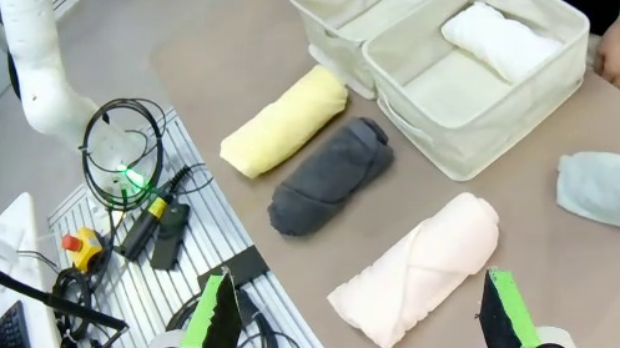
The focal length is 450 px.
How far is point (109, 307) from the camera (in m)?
0.850
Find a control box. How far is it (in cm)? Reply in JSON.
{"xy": [154, 216], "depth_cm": 91.8}
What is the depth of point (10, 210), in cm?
103.3
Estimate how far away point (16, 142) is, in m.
2.659
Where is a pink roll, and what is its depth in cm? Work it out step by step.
Position in the image: (417, 268)
Endpoints: (353, 326), (495, 212)
Size in the image = sqrt((495 - 353)**2 + (326 - 212)**2) = 182 px
Real size ~ 22.0 cm
Depth = focal length * real size / size in the image = 450 * 22.0 / 182 = 54.4 cm
